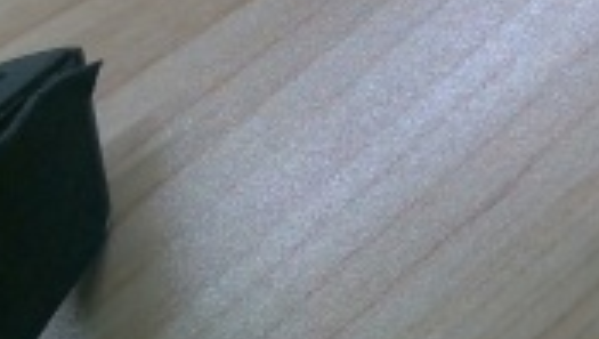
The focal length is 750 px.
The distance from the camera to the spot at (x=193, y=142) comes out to 4.1 in.
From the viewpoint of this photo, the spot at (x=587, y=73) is 3.9 in away.
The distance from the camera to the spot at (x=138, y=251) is 4.0 in.
